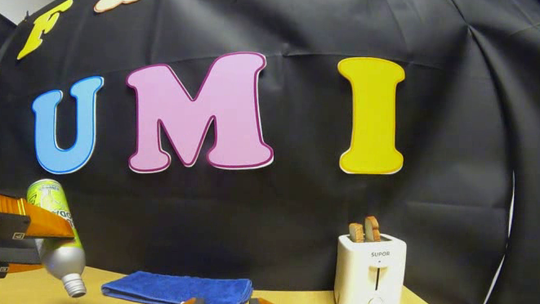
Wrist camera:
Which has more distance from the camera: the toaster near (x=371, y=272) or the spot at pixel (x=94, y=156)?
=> spot at pixel (x=94, y=156)
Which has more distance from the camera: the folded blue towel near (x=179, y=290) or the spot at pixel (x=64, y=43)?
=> spot at pixel (x=64, y=43)
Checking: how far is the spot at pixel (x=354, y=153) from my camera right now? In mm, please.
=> 554
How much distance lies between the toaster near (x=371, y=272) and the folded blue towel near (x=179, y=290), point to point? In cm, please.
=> 43.4
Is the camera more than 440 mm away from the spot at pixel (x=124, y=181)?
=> yes
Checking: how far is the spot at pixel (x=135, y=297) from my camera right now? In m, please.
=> 0.450
